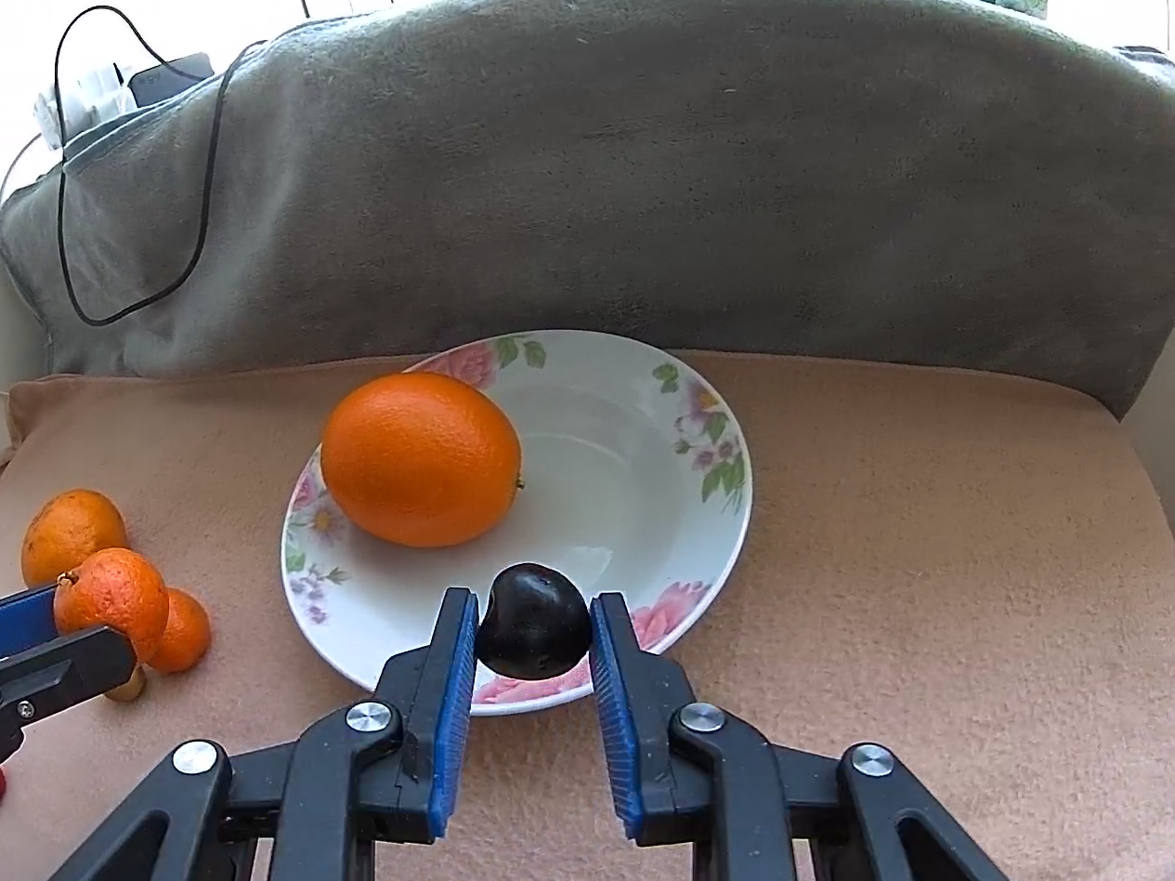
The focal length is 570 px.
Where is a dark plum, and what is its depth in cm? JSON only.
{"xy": [534, 621], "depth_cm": 11.1}
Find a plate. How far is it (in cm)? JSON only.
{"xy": [719, 470], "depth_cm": 19.3}
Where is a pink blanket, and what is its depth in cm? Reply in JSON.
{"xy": [941, 545], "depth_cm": 17.6}
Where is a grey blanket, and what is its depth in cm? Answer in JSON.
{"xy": [615, 155], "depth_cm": 19.5}
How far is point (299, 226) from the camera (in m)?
0.234
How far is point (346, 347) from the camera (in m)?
0.299
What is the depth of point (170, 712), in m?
0.194
